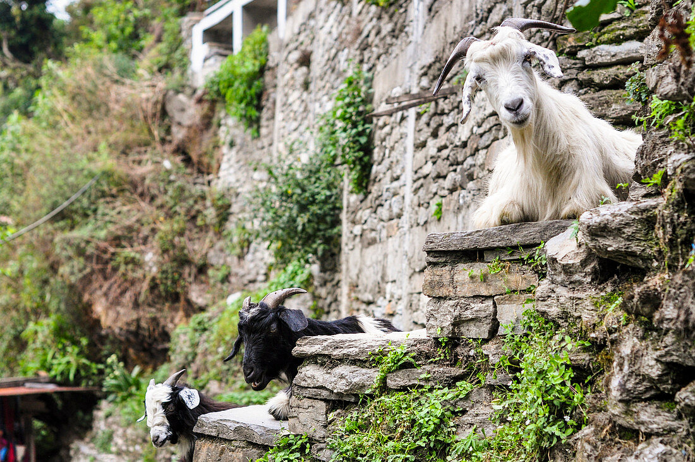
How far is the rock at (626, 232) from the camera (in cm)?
227.7
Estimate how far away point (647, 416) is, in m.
2.08
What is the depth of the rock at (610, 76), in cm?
401.6
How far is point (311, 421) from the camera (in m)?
3.44
